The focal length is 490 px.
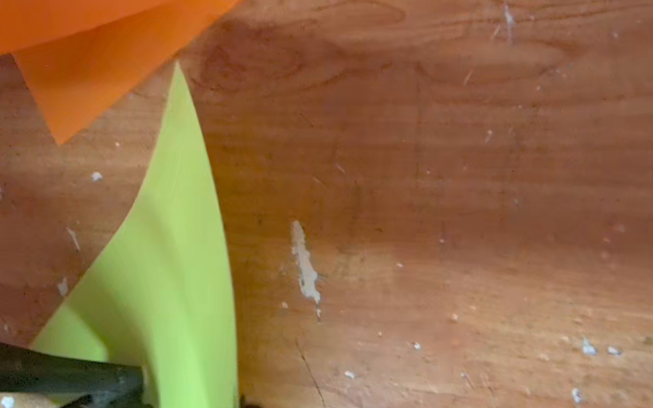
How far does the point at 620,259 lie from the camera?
0.574 ft

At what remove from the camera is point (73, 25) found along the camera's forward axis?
0.190m

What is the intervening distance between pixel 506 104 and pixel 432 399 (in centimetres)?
9.7

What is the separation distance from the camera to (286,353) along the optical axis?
0.609 feet

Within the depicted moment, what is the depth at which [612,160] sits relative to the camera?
0.572ft

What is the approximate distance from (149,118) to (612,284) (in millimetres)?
170

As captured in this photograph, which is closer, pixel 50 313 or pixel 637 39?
pixel 637 39

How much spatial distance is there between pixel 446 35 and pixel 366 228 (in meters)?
0.069

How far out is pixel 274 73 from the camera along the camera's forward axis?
0.601ft

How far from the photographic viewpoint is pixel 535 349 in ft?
0.584

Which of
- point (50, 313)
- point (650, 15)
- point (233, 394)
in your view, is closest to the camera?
point (233, 394)

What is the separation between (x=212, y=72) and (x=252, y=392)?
115mm

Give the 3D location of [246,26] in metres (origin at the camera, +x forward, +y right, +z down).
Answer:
(0.184, -0.032, -0.065)

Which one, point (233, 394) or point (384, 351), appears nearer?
point (233, 394)

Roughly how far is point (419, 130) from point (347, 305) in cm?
6.3

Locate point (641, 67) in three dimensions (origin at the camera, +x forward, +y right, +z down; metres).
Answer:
(0.173, 0.098, -0.042)

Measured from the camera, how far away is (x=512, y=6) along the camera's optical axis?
6.91 inches

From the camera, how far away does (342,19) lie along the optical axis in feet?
0.593

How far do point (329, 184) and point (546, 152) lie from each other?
72 mm

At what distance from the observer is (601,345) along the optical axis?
0.176m

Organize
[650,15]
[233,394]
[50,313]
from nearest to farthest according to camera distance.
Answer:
[233,394], [650,15], [50,313]

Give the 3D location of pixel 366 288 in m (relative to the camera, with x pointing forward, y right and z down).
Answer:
(0.182, 0.012, 0.027)
